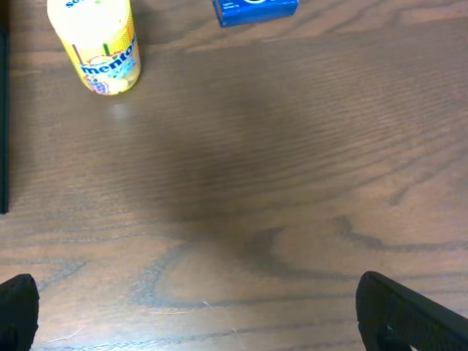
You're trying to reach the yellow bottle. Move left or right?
left

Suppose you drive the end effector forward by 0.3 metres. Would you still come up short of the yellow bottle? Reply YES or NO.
NO

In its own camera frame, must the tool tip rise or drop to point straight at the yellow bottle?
up

